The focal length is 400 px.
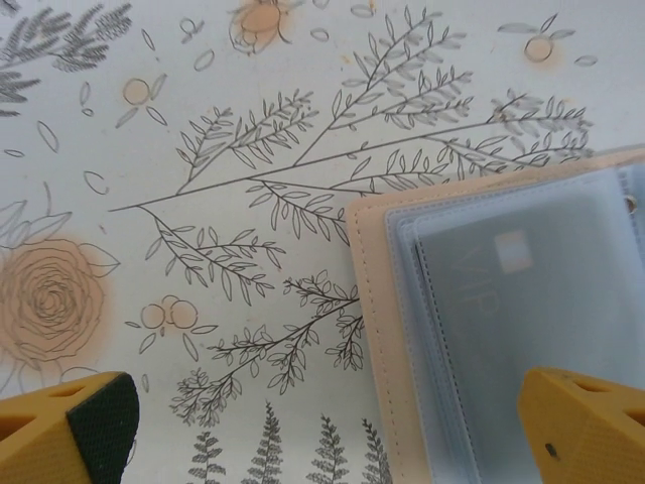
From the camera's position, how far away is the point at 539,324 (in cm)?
11.6

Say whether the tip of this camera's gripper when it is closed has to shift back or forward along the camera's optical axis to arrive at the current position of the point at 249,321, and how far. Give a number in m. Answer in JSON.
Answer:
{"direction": "forward", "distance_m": 0.034}

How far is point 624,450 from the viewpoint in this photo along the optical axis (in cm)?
6.2

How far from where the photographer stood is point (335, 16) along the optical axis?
0.429ft

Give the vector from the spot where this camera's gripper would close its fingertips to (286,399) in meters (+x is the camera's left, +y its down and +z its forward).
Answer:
(0.012, 0.015, 0.032)

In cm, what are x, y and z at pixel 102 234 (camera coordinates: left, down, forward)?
(7.3, -0.3, 13.4)

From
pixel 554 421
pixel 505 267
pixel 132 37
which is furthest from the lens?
pixel 132 37

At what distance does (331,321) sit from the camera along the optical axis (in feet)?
0.41

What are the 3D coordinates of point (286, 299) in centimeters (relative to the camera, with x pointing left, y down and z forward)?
(1.0, 1.8, 12.7)

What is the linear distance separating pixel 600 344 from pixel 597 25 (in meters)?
0.10

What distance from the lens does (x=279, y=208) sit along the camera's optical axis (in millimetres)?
129

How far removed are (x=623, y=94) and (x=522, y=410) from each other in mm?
101

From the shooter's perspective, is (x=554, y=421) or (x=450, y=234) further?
(x=450, y=234)

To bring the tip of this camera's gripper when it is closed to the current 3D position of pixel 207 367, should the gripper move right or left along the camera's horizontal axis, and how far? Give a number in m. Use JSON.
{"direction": "left", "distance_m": 0.038}

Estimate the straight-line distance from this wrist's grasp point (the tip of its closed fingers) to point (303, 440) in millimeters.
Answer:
41

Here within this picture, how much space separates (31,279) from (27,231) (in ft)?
0.06

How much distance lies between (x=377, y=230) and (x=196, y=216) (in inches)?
2.34

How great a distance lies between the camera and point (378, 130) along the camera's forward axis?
127 millimetres

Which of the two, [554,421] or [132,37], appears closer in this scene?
[554,421]

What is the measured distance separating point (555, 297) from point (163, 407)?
127 millimetres

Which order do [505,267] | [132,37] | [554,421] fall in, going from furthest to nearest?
[132,37] > [505,267] > [554,421]

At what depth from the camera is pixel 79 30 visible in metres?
0.14

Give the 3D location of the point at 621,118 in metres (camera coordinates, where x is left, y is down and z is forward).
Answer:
(-0.093, -0.038, 0.121)

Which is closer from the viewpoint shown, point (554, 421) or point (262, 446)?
point (554, 421)

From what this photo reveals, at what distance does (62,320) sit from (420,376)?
0.392 ft

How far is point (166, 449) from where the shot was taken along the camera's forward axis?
12.8cm

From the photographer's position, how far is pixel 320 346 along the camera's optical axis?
0.410 ft
